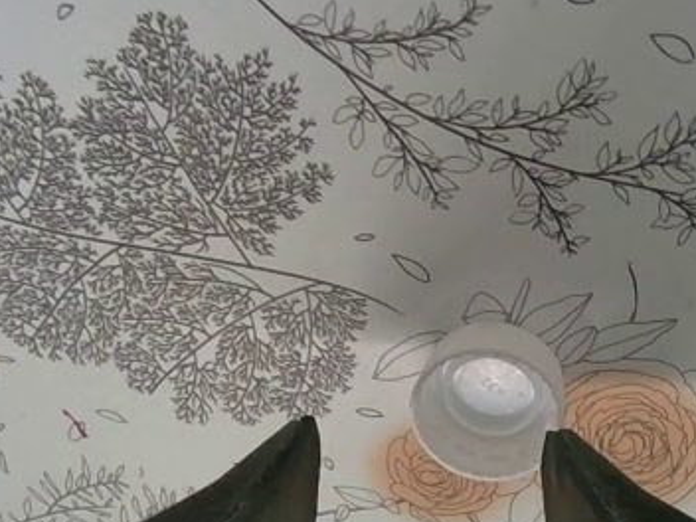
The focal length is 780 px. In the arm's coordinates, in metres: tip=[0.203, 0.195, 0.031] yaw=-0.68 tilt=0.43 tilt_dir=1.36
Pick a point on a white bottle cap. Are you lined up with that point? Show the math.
White bottle cap: at (487, 398)
Spot straight below the gripper: (448, 393)
Gap right in the picture ≈ 0.008 m
Gap up in the picture ≈ -0.001 m
Picture right, in the arm's axes = (cos(yaw), sin(yaw)) = (cos(-0.68), sin(-0.68)) = (0.778, -0.629)
Picture up, in the arm's axes = (-sin(yaw), cos(yaw)) = (0.629, 0.778)
Move = gap right × picture right + gap up × picture up = 0.008 × (0.778, -0.629) + (-0.001) × (0.629, 0.778) = (0.006, -0.006) m
Target = tip + move = (0.203, 0.195) + (0.006, -0.006) = (0.209, 0.189) m
Length of the move = √(0.006² + (-0.006)²) = 0.008 m
Lined up (within 0.02 m)? 0.008 < 0.02, so yes
